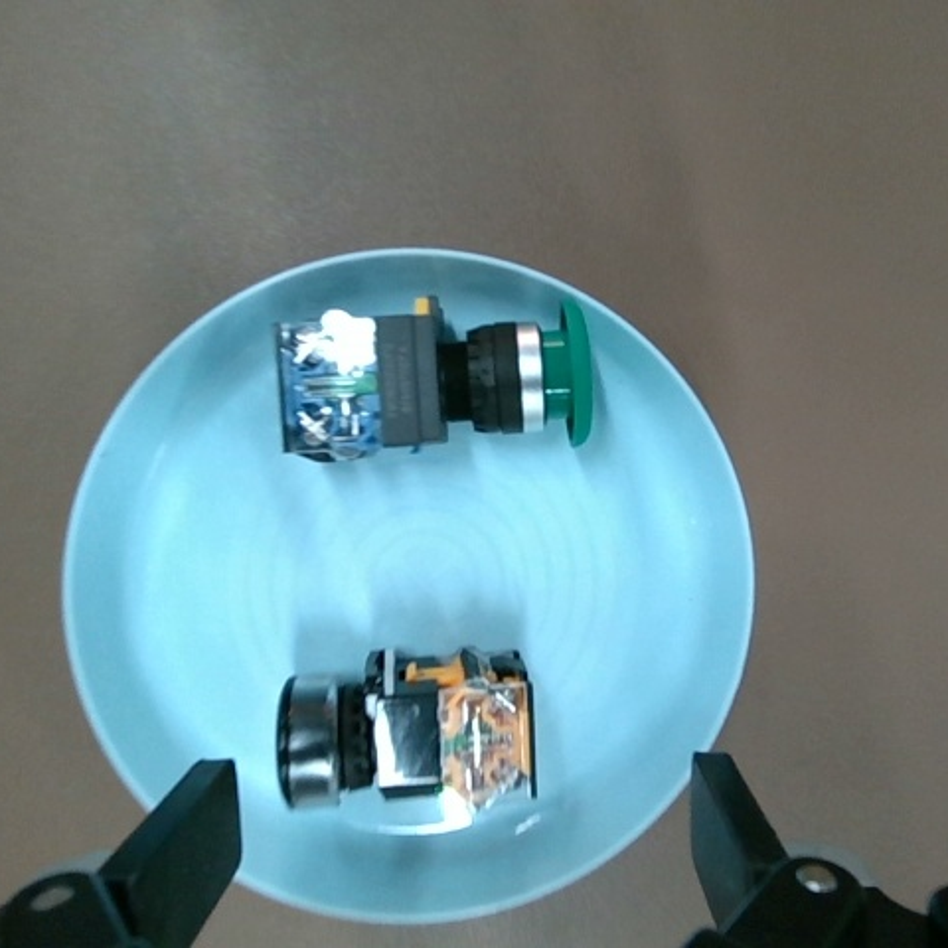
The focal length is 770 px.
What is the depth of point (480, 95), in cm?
21.4
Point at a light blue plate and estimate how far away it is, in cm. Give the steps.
Position in the image: (206, 593)
Edges: (168, 346), (649, 827)
Size in pixels = sqrt((649 - 168)^2 + (827 - 346)^2) = 680 px
True size ≈ 18.6 cm
Depth = focal length * true size / size in pixels = 770 * 18.6 / 680 = 21.1 cm
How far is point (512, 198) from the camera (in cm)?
21.7
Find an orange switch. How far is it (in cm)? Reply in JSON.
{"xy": [425, 725], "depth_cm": 19.7}
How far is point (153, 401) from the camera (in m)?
0.199
